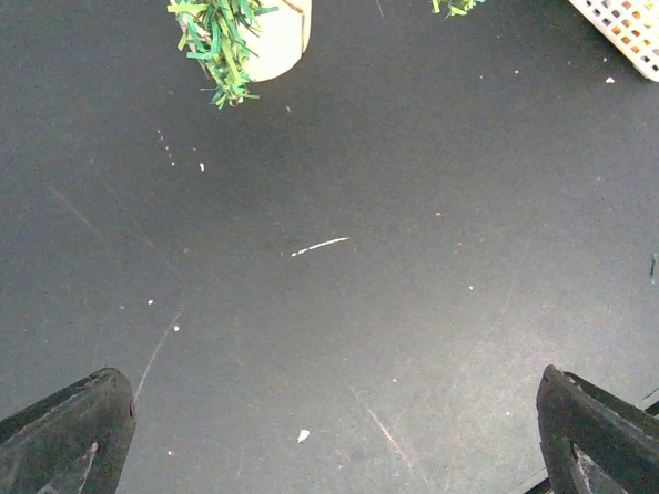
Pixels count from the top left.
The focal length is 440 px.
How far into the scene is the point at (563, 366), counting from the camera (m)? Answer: ~0.318 m.
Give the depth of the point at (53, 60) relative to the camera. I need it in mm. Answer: ~318 mm.
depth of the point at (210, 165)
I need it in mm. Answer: ~317 mm.
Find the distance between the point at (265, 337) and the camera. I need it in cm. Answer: ~30.5 cm.
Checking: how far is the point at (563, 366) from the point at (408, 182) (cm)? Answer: ~17.7 cm.
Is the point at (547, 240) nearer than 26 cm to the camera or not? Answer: No.
